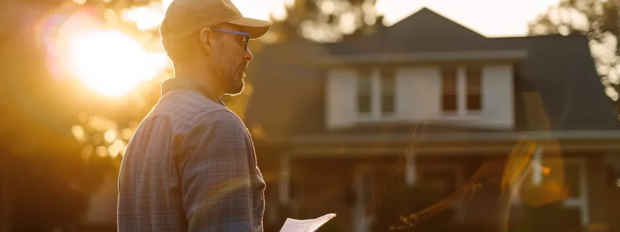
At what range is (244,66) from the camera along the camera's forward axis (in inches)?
82.3

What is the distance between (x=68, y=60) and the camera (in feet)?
31.4

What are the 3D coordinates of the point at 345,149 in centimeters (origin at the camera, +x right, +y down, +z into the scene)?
(90, 85, 1794)

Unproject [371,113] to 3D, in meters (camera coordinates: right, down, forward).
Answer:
(1.56, -0.07, 18.35)

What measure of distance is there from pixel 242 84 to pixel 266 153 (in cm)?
1556

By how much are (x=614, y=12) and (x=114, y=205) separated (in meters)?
16.0

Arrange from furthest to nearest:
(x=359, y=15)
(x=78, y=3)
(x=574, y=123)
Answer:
(x=359, y=15) > (x=574, y=123) > (x=78, y=3)

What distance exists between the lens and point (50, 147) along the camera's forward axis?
32.1 ft

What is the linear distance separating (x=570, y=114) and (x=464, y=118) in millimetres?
2503

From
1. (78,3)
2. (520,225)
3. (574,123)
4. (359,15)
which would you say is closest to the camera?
(78,3)

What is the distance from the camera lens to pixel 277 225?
1454 cm

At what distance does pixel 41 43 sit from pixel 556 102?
12.3m

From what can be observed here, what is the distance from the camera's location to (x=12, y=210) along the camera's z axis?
35.7 feet

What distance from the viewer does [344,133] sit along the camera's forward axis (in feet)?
59.5

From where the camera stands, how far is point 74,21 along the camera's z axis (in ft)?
32.3

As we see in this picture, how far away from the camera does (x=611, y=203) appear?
55.6ft

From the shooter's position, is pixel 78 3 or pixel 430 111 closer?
pixel 78 3

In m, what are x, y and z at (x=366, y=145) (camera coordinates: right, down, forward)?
(1.40, 0.74, 17.77)

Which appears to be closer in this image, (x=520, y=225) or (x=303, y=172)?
(x=520, y=225)

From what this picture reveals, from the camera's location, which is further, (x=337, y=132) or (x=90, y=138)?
(x=337, y=132)

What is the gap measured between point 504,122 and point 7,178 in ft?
38.2

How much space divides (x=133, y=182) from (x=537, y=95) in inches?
670

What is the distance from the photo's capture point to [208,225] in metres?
1.71
